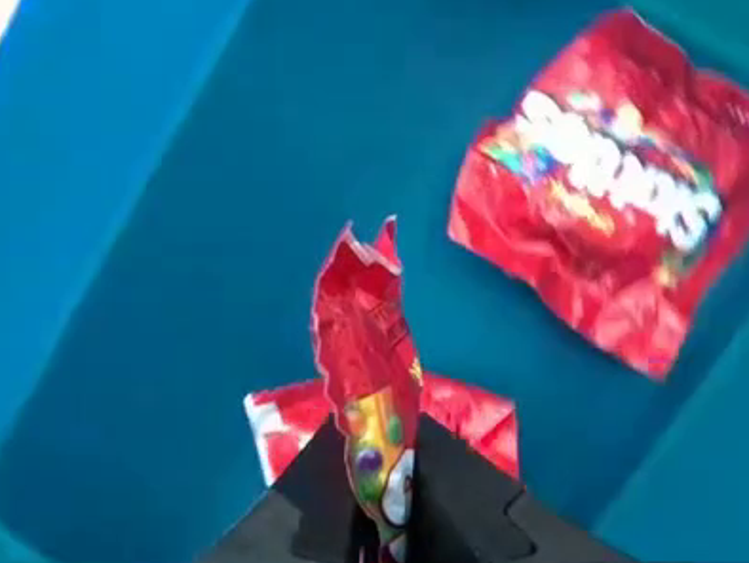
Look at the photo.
How much is the width of the red candy at pixel (624, 183)? A rough figure will do.
Answer:
My estimate is 7 cm.
Need depth of the red candy at pixel (624, 183) from the camera. A rough figure will do.
Answer:
Maybe 15 cm.
What's the camera depth reading for the blue tray at pixel (206, 118)? A rough figure will do.
Answer:
Roughly 18 cm.
